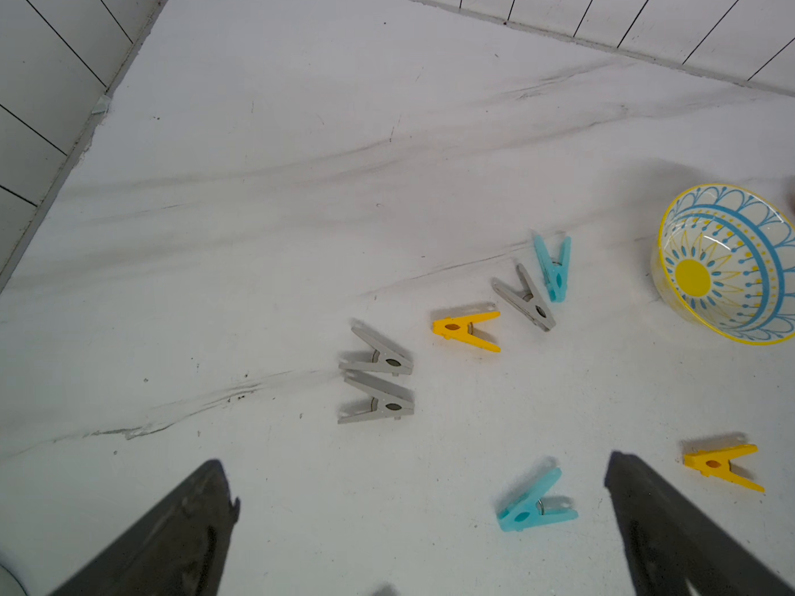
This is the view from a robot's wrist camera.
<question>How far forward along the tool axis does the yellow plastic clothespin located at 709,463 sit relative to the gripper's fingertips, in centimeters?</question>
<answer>13.1 centimeters</answer>
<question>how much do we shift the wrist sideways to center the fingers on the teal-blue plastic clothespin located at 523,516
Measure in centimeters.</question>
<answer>8.1 centimeters right</answer>
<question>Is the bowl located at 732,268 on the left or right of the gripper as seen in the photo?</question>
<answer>right</answer>
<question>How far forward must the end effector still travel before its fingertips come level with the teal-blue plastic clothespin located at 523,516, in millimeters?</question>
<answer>101 millimeters</answer>
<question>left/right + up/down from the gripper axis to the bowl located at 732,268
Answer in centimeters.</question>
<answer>28.0 centimeters right, 7.3 centimeters down</answer>
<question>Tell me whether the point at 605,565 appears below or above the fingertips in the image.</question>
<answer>below</answer>
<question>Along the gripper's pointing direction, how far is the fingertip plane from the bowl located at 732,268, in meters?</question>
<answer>0.229 meters</answer>
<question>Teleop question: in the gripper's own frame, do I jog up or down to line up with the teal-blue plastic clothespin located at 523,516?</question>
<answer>down</answer>
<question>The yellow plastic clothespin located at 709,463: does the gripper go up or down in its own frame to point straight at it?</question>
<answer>down</answer>
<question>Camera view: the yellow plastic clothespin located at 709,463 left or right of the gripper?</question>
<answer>right</answer>
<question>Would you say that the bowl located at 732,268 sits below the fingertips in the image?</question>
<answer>no</answer>
